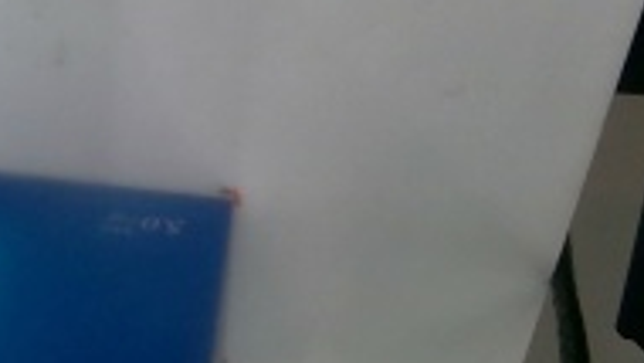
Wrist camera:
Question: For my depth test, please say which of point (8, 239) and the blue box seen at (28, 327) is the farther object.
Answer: Point (8, 239).

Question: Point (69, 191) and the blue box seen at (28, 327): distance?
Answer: 9.1 cm.

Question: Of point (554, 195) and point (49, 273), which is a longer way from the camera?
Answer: Point (554, 195).

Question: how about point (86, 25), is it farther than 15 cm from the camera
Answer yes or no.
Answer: Yes.

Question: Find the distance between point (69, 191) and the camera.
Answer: 30.5 cm.

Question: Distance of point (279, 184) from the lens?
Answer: 32.1 cm.

